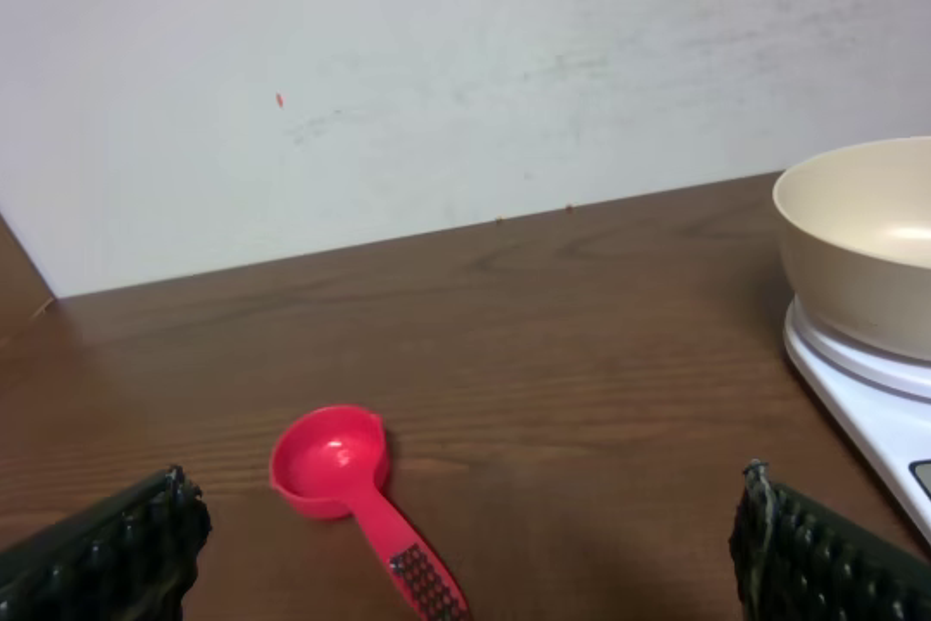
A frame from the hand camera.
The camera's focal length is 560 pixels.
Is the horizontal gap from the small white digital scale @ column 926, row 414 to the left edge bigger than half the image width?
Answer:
yes
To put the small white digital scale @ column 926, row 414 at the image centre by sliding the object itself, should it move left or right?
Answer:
left
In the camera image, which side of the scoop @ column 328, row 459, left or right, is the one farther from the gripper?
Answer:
left
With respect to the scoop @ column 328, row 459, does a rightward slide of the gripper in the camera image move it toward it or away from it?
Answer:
away from it
